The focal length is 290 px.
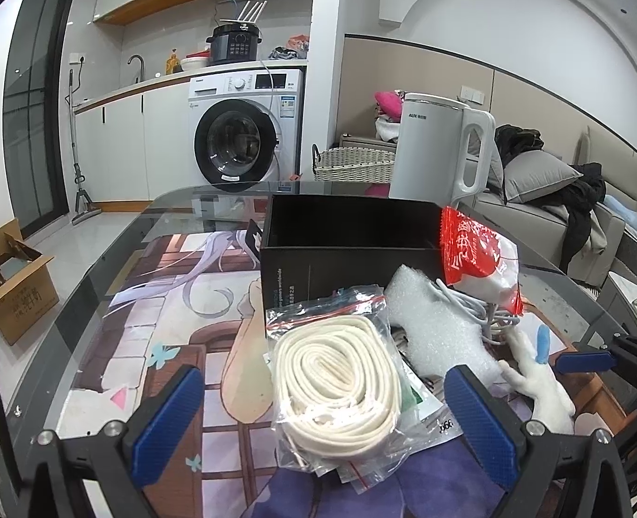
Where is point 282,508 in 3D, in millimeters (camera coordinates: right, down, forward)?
(-19, 118, 97)

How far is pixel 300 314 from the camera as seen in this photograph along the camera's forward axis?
179 millimetres

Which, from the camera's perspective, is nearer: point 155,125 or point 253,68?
point 253,68

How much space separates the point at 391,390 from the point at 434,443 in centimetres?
5.7

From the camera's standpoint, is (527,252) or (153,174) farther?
(153,174)

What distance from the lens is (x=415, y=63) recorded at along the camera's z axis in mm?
1504

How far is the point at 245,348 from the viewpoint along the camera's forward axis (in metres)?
0.194

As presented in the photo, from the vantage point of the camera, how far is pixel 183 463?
11.2 cm

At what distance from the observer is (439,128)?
17.32 inches

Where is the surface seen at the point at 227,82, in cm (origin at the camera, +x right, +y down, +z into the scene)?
(-46.1, -90.5, 121.0)

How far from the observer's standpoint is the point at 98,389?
14.0cm

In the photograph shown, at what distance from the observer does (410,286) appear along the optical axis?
0.562 feet

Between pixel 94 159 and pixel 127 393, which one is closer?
pixel 127 393

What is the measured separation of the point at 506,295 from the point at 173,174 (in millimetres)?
1827

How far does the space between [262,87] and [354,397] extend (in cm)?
144.5

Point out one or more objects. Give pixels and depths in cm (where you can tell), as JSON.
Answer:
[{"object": "printed mat", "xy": [178, 309], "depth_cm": 22.7}, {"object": "black box", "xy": [350, 234], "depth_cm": 29.7}, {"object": "sofa", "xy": [525, 223], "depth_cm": 112.3}, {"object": "white kettle", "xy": [439, 146], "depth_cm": 45.7}, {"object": "washing machine", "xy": [243, 132], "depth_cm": 139.8}, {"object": "glass table", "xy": [94, 272]}]

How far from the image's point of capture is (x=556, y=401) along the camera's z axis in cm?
12.6

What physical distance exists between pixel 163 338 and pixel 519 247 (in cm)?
54.5
